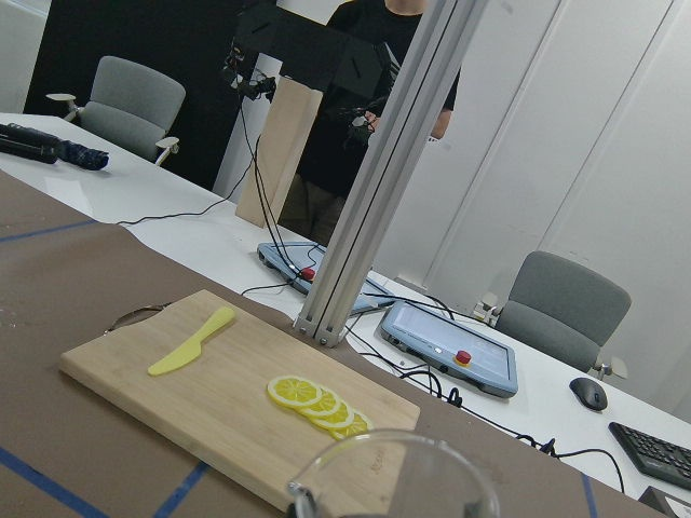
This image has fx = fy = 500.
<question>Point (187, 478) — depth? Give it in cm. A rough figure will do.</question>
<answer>42 centimetres.</answer>
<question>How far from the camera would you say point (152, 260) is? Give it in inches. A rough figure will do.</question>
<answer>The camera is 29 inches from point (152, 260).</answer>
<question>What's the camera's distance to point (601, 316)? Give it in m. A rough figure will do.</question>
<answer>Depth: 2.02 metres.</answer>
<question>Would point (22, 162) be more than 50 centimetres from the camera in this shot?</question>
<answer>yes</answer>
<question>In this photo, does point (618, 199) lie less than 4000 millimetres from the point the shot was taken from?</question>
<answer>yes</answer>
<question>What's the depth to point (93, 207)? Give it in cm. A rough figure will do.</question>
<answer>107 centimetres.</answer>
